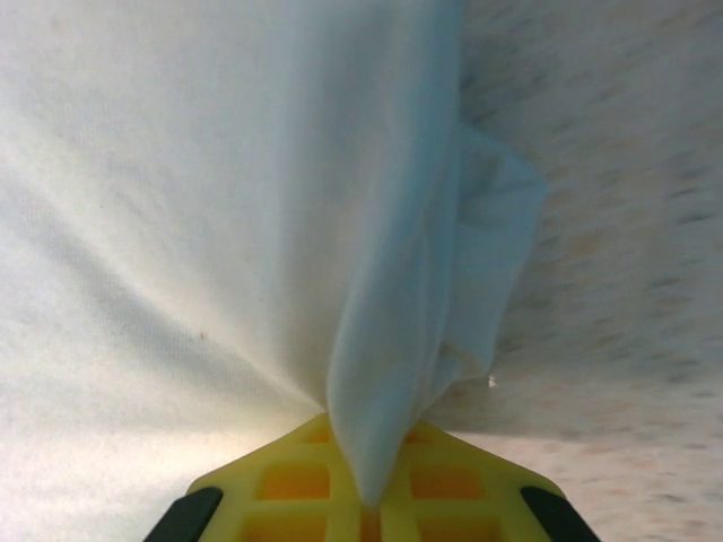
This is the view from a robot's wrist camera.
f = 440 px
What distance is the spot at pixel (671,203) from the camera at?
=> 7.4 centimetres
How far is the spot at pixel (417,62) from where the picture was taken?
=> 7.3 centimetres
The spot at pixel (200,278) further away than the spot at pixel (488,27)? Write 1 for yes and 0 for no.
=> 1
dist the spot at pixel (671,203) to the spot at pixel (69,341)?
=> 12.9 centimetres
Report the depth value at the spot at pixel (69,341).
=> 10.4 centimetres
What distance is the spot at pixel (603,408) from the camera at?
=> 8.9 centimetres
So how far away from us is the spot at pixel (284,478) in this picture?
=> 7.0 centimetres
